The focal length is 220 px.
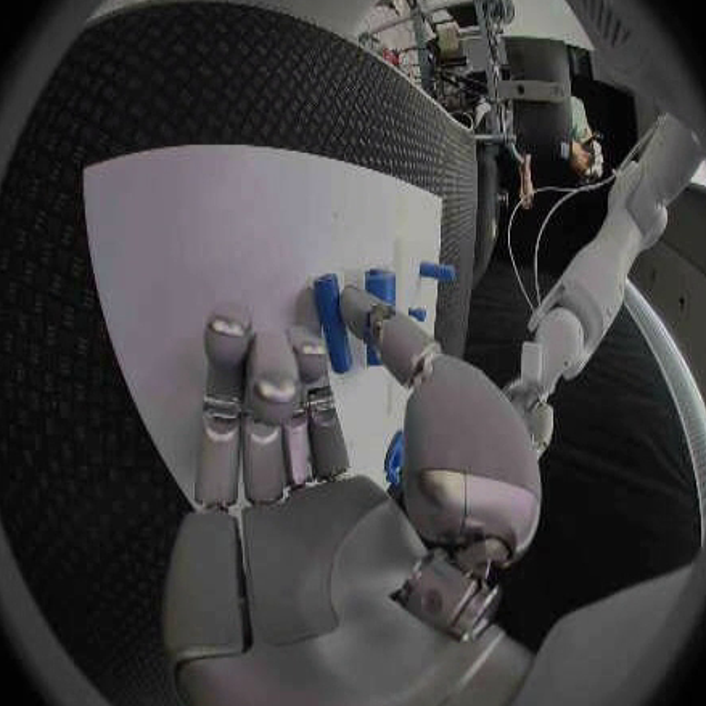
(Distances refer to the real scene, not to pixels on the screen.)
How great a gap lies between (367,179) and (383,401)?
196mm

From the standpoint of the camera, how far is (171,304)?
77 mm

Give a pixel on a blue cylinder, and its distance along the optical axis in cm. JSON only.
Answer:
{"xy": [332, 320], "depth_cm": 14.3}

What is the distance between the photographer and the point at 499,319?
4.832 ft

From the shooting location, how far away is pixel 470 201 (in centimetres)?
46.3

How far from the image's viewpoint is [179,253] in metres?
0.07

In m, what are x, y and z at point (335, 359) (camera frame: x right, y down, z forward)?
(-0.013, 0.004, 0.157)

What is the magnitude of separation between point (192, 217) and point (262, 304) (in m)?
0.05

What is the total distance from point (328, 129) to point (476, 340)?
155.4 centimetres

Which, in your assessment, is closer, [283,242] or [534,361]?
[283,242]

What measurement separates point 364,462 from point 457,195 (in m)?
0.43

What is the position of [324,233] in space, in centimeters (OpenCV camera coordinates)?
(-2.0, -6.5, 13.8)

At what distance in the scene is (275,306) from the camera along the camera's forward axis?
0.12m

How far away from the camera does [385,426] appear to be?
0.28 meters

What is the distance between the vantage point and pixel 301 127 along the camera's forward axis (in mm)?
104

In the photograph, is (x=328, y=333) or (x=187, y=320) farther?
(x=328, y=333)

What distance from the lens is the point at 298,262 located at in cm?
12.8

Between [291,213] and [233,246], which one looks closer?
[233,246]
